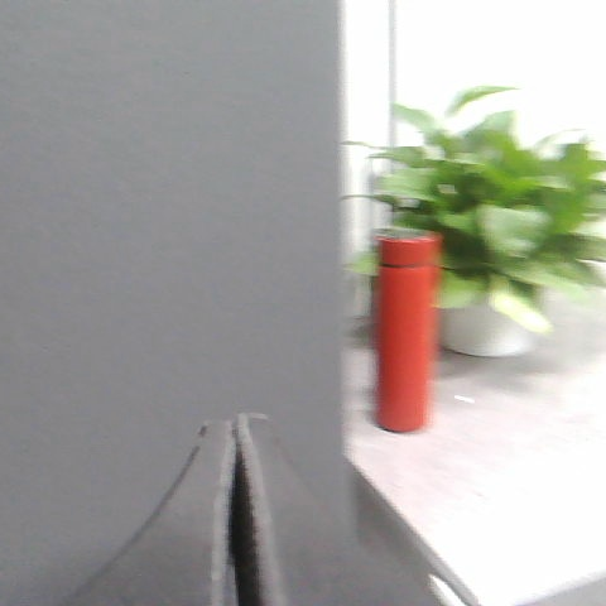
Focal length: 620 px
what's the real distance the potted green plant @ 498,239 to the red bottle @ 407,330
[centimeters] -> 20.0 cm.
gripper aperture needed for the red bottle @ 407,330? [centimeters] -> 7.3 cm.
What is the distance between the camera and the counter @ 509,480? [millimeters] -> 648 mm.
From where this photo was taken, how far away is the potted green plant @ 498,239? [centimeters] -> 80.0 cm.
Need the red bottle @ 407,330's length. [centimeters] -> 24.0 cm.
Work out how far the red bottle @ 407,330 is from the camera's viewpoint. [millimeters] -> 710 mm.
